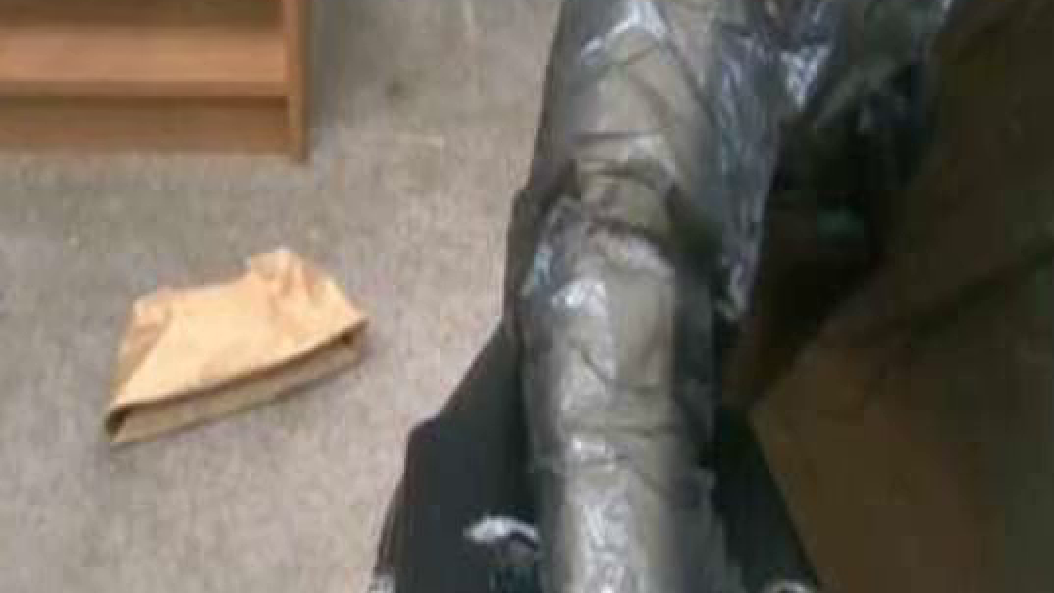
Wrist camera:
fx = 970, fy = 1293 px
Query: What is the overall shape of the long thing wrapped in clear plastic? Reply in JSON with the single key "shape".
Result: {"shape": "cylindrical"}
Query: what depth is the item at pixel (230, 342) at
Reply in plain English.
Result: The camera is 71.2 cm from the item at pixel (230, 342).
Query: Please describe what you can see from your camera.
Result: I'm looking down at a greyish carpeted floor with a crumpled tan object lying on it and part of a wooden shelf unit at the top left. A long, plastic-wrapped arm-like thing with dark parts around it runs down the middle of the view. The right side is dark and brownish, and the whole picture is rather blurry.
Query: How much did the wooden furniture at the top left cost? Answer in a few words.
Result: I can't tell from the photo.
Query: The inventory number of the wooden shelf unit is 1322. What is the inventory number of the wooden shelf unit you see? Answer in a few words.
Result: It's 1322.
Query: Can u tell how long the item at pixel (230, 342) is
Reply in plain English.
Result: About 18.0 cm.
